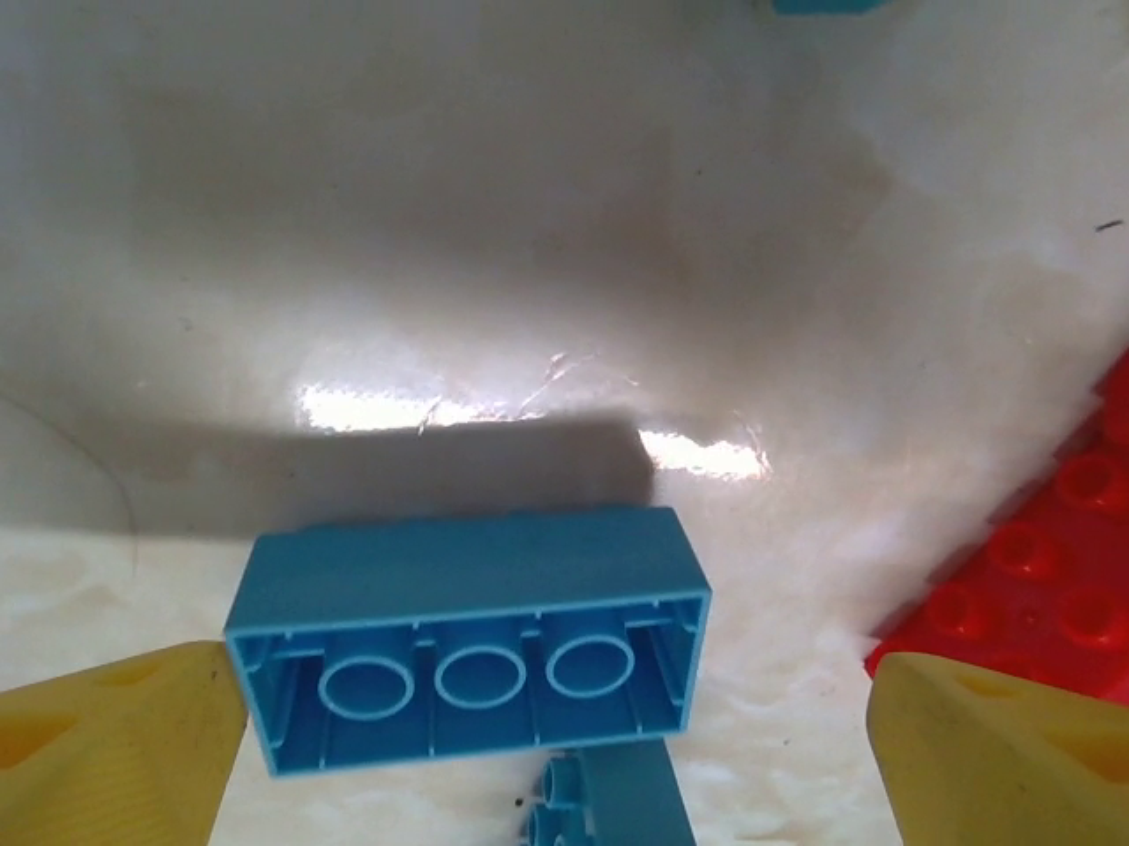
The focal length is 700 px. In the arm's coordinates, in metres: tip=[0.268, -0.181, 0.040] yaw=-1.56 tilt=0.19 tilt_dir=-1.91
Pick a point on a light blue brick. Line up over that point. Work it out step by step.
Light blue brick: at (468, 635)
Spot straight below the gripper: (551, 647)
Gap right in the image ≈ -0.012 m
Gap up in the image ≈ 0.003 m
Image right, in the arm's axes = (cos(yaw), sin(yaw)) = (cos(-1.56), sin(-1.56)) = (0.011, -1.000)
Image up, in the arm's axes = (-sin(yaw), cos(yaw)) = (1.000, 0.011)
Move = gap right × image right + gap up × image up = -0.012 × (0.011, -1.000) + 0.003 × (1.000, 0.011) = (0.003, 0.012) m
Target = tip + move = (0.268, -0.181) + (0.003, 0.012) = (0.271, -0.169) m
Distance to move = √(0.003² + 0.012²) = 0.012 m
Lined up already (within 0.02 m)? 0.012 < 0.02, so yes
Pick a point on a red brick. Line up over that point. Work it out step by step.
Red brick: at (1041, 582)
Spot straight below the gripper: (551, 647)
Gap right in the image ≈ 0.087 m
Gap up in the image ≈ -0.006 m (measured in the arm's xy plane; from this camera angle, the point appears above the landing spot)
Image right, in the arm's axes = (cos(yaw), sin(yaw)) = (cos(-1.56), sin(-1.56)) = (0.011, -1.000)
Image up, in the arm's axes = (-sin(yaw), cos(yaw)) = (1.000, 0.011)
Move = gap right × image right + gap up × image up = 0.087 × (0.011, -1.000) + (-0.006) × (1.000, 0.011) = (-0.005, -0.087) m
Target = tip + move = (0.268, -0.181) + (-0.005, -0.087) = (0.263, -0.268) m
Distance to move = √((-0.005)² + (-0.087)²) = 0.087 m
Lined up already (within 0.02 m)? 0.087 ≥ 0.02, so no
